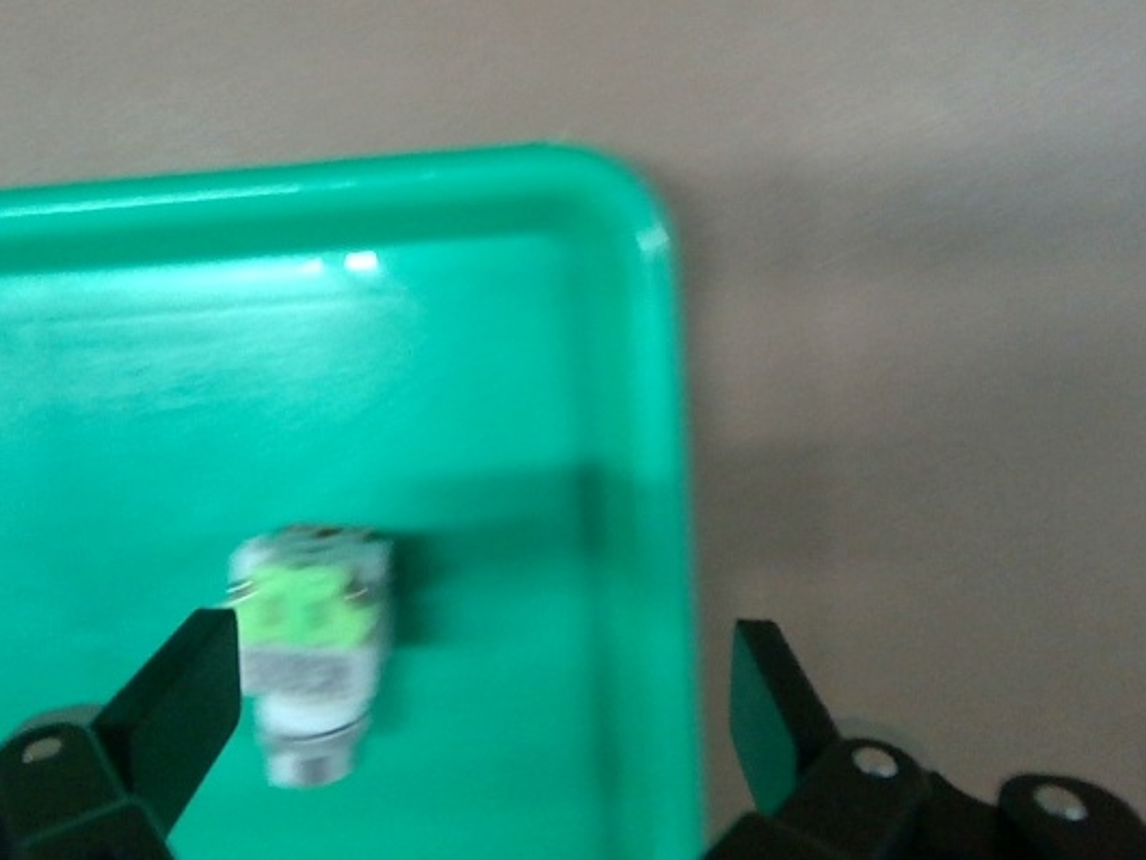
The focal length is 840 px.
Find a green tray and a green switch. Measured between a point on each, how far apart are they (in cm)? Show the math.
Green tray: pixel (98, 364), depth ≈ 22.6 cm
Green switch: pixel (318, 651), depth ≈ 20.6 cm
Gap across the image ≈ 9.6 cm
Depth gap = 22.6 - 20.6 = 2.0 cm
Total distance = √(gap across the image² + depth gap²) = √(9.6² + 2.0²) = 9.8 cm
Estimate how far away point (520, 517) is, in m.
0.23
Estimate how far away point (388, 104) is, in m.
0.22
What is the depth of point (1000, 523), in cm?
23.3
